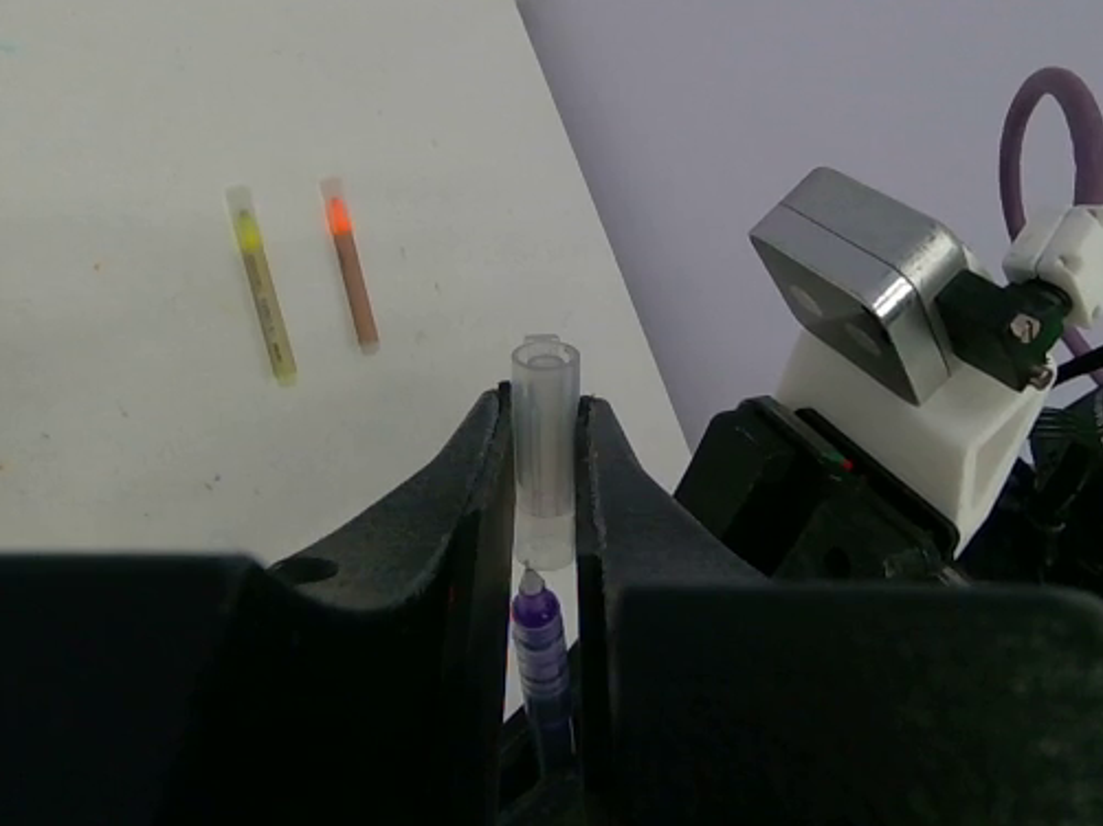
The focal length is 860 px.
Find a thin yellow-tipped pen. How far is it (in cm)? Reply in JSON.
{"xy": [262, 284], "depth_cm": 48.9}
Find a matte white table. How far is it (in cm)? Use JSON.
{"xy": [62, 108], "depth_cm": 43.7}
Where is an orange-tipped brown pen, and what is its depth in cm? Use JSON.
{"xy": [350, 266], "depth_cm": 55.3}
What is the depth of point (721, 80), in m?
0.821
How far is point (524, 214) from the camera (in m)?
0.745
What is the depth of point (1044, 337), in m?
0.163
